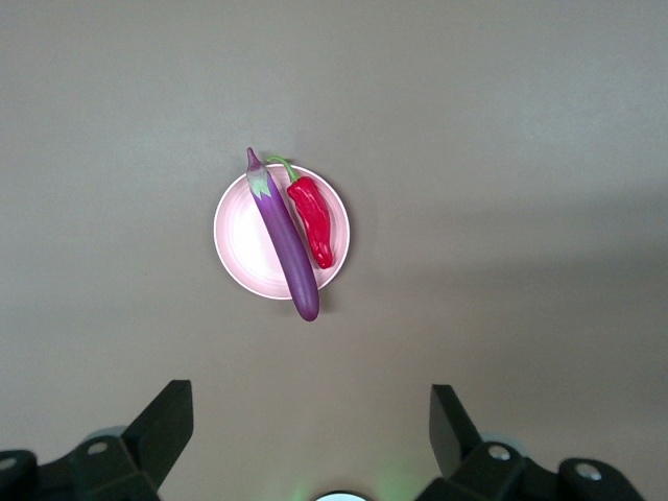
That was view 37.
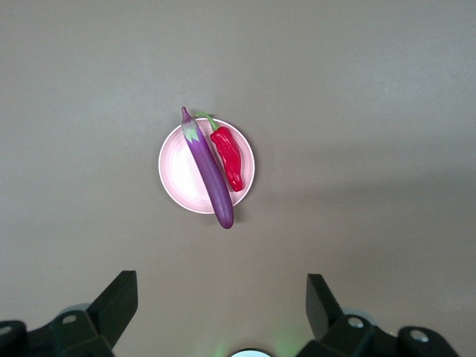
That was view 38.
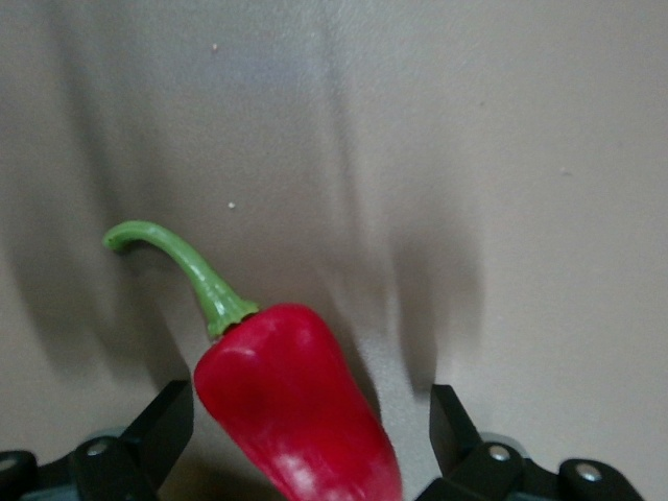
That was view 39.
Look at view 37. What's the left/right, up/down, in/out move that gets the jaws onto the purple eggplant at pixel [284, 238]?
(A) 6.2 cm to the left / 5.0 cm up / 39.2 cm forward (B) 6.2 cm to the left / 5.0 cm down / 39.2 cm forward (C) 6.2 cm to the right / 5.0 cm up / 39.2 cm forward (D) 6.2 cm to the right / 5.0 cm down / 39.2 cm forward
A
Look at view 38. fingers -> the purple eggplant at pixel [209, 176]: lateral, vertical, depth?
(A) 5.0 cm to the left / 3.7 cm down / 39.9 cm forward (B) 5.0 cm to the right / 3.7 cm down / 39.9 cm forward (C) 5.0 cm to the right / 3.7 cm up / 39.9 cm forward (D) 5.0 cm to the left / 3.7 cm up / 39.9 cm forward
D
